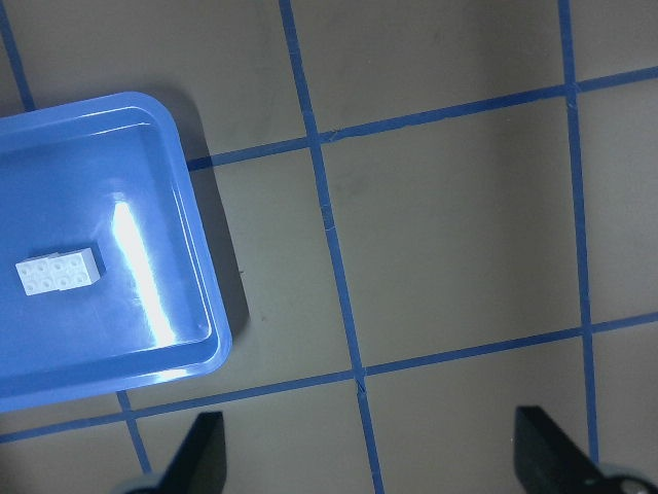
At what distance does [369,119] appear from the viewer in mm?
436

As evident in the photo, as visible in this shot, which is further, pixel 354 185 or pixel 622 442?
pixel 622 442

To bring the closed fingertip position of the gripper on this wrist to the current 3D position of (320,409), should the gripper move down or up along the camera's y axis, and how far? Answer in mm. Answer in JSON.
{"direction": "down", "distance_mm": 113}

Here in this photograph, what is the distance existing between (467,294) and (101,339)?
0.371 metres

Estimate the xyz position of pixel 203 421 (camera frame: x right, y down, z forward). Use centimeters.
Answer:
(-3.7, 5.0, 13.7)

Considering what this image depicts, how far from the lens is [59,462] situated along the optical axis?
0.517 meters

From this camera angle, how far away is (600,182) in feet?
1.484

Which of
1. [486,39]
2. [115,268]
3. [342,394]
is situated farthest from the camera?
[342,394]

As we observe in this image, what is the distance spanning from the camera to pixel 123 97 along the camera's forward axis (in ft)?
1.319

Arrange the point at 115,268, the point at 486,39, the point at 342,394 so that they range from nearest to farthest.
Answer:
1. the point at 486,39
2. the point at 115,268
3. the point at 342,394

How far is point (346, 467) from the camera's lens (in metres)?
0.523

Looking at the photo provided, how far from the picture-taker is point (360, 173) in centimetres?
44.7

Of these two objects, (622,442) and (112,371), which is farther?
(622,442)

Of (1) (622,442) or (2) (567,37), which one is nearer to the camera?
(2) (567,37)

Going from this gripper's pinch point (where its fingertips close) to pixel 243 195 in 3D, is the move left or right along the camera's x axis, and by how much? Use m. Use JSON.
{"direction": "left", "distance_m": 0.095}

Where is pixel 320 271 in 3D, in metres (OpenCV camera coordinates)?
(-0.011, 0.024, 0.469)

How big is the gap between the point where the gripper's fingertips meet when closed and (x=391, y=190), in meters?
0.315

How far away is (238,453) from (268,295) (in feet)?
0.602

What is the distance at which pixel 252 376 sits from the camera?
0.495m

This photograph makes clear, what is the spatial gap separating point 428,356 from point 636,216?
0.801 feet

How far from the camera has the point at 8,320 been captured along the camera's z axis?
18.81 inches

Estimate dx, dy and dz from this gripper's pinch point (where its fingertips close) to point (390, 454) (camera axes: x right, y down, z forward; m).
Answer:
(0.052, 0.168, 0.360)

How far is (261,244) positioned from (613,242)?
343 mm

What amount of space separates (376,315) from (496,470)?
229mm

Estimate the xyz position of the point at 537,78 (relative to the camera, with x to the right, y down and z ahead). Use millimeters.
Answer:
(185, -151, 429)

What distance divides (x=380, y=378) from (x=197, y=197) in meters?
0.259

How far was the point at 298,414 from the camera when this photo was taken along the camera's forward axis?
50.6cm
